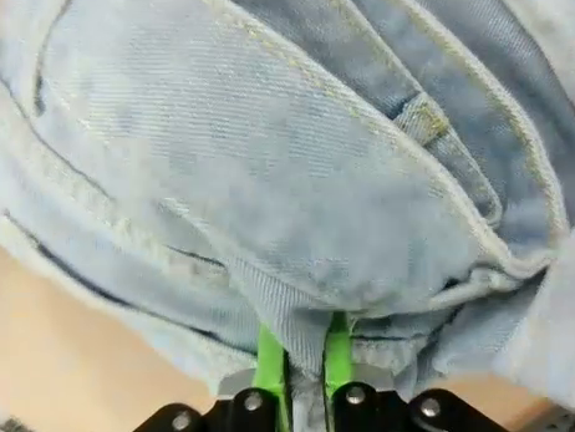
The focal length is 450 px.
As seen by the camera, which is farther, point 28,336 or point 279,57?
point 28,336

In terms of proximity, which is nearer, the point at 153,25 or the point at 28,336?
the point at 153,25

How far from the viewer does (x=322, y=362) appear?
12.4cm

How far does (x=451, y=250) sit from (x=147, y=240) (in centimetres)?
9.0

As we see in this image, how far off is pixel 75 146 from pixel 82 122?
0.41 inches

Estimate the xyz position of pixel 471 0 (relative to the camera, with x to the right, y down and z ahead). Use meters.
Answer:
(0.055, -0.067, 0.120)

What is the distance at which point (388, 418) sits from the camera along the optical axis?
0.097 m

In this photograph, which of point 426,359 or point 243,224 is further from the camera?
point 426,359

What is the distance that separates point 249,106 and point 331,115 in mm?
21

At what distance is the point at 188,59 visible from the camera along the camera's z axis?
0.112 metres

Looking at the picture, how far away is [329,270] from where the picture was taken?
0.398 ft

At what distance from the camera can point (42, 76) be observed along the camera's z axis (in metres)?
0.124

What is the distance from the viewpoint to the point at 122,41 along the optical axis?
114 millimetres

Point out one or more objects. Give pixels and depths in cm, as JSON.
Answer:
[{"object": "denim", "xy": [305, 323], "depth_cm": 12.5}]

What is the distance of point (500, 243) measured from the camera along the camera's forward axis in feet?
0.386

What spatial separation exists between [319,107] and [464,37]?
0.055 meters

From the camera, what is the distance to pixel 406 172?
115mm

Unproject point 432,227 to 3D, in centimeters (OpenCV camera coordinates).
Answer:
(3.9, 0.3, 11.7)
